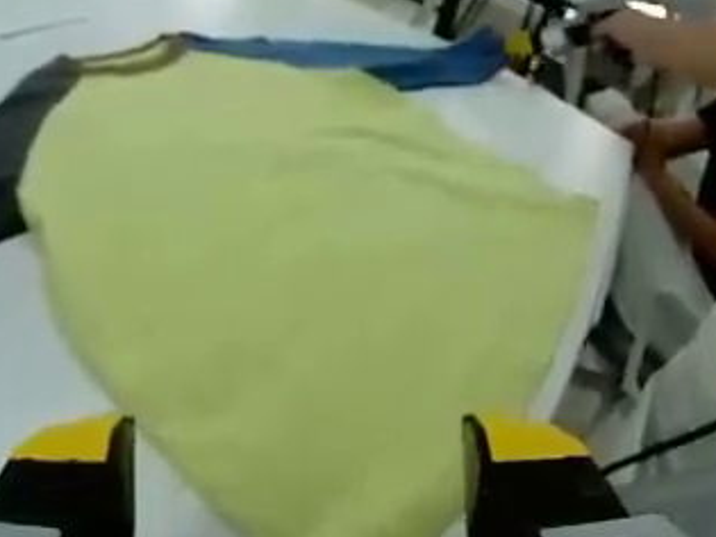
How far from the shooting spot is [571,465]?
3.60 inches

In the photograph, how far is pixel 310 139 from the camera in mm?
332

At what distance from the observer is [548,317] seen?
0.269 metres

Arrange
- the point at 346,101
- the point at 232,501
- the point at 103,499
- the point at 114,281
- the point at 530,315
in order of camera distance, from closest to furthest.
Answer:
the point at 103,499
the point at 232,501
the point at 114,281
the point at 530,315
the point at 346,101

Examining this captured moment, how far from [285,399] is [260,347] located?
0.089ft

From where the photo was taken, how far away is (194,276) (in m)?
0.218

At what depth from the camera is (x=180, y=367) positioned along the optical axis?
0.603 feet

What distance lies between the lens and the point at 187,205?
0.251 m

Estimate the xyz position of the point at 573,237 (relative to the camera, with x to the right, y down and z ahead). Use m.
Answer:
(0.164, -0.020, 0.340)

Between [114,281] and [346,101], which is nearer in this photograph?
[114,281]

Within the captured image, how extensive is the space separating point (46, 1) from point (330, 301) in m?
0.546

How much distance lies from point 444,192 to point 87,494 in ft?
0.972

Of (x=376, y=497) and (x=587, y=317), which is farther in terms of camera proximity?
(x=587, y=317)

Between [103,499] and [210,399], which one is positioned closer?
[103,499]

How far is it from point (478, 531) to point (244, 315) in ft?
0.489

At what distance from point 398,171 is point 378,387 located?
176mm

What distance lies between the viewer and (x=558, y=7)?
688 millimetres

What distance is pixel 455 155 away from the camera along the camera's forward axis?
1.230 ft

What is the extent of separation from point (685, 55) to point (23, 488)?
1.990ft

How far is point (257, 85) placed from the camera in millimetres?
377

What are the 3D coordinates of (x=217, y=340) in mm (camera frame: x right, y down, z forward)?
(-59, 31, 198)

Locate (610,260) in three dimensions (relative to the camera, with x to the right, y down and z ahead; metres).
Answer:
(0.202, -0.002, 0.349)

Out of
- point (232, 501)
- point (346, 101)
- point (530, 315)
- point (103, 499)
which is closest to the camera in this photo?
point (103, 499)
